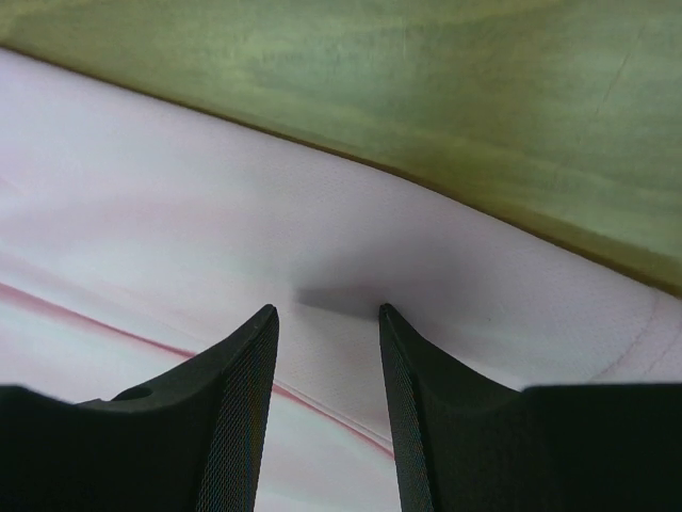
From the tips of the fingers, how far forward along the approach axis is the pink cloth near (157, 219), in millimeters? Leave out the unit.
37

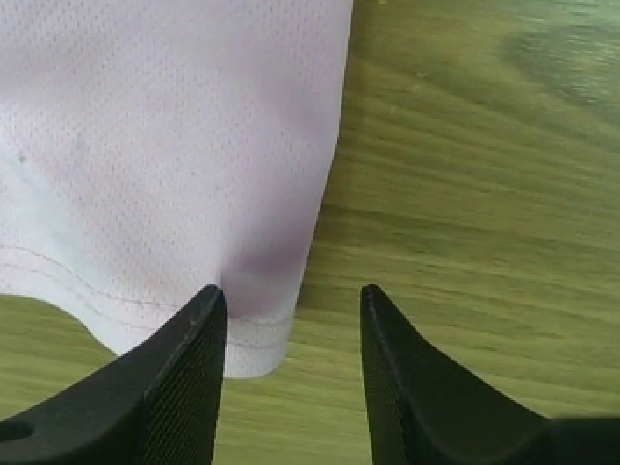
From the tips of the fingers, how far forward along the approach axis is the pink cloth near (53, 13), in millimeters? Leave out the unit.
25

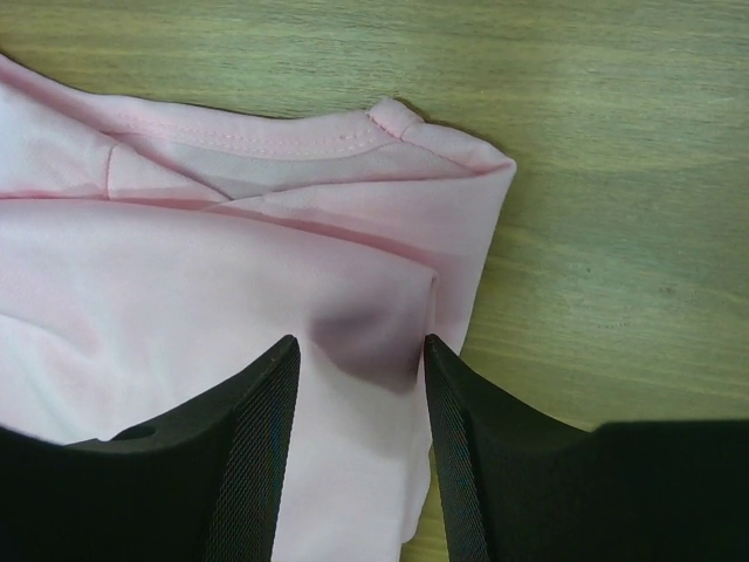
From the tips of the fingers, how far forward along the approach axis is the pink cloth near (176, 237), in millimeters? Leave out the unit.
38

